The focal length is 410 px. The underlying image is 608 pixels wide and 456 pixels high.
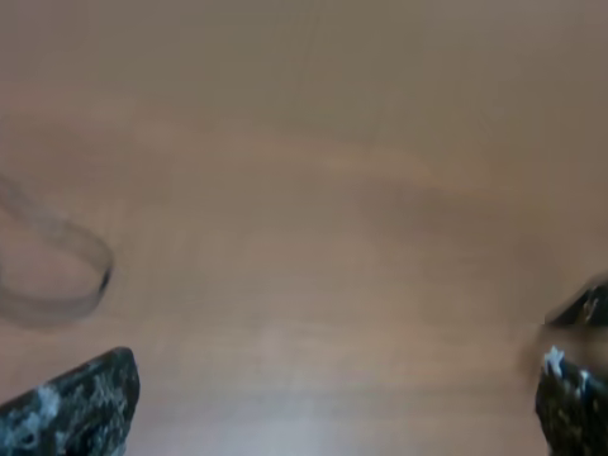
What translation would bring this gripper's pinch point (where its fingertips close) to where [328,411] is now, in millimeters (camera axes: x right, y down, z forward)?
(15, 131, 274)

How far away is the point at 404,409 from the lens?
38.7 cm

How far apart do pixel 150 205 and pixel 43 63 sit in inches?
10.12

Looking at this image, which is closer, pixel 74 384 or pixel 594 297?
pixel 74 384

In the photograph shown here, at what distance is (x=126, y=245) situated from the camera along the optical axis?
44.5cm

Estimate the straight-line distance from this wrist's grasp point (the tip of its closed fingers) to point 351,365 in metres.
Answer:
0.333

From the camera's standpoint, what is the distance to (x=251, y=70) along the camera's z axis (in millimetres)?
595

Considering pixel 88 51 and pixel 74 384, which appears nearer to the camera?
pixel 74 384

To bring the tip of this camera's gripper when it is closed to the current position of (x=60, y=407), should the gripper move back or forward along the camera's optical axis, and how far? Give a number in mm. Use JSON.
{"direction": "back", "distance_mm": 21}

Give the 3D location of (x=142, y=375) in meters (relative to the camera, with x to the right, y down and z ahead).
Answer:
(-0.132, 0.122, 0.352)

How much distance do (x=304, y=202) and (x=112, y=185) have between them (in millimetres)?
237

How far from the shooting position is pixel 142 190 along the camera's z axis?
509mm

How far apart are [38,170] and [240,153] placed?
24.5 centimetres

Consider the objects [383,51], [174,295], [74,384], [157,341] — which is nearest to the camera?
[74,384]

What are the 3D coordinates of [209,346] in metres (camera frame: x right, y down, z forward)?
(-0.085, 0.108, 0.385)

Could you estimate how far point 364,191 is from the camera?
63.6cm

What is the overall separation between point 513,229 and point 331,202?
1.096ft

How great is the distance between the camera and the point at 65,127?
21.80 inches

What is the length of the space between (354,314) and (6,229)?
35.5 cm

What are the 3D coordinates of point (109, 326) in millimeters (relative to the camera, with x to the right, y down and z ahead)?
(-169, 86, 377)

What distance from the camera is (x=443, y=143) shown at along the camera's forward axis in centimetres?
71.9

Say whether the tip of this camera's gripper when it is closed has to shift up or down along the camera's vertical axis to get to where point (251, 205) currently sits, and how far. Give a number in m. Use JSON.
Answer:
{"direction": "up", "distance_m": 0.063}

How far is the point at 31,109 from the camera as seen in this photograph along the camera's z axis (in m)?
0.563

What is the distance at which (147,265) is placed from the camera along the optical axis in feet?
1.423

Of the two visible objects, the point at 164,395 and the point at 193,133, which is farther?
the point at 193,133

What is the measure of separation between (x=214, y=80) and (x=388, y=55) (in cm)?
25.5

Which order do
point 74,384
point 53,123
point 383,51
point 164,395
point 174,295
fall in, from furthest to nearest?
1. point 383,51
2. point 53,123
3. point 174,295
4. point 164,395
5. point 74,384
